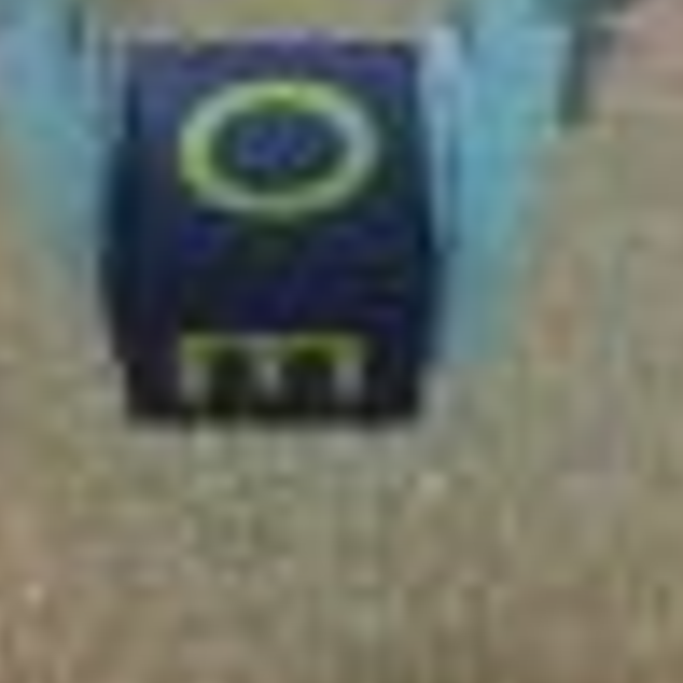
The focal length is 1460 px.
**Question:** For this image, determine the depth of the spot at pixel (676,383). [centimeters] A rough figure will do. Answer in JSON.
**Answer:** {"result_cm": 32}

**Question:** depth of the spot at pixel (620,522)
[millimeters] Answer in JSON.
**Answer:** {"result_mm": 297}

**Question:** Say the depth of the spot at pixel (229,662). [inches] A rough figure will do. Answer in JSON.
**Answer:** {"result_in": 11}

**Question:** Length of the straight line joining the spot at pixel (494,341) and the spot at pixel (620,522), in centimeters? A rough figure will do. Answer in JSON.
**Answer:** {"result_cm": 5}

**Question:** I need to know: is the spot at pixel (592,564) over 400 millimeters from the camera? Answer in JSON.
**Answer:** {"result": false}

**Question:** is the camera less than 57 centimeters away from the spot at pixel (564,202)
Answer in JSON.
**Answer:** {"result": true}

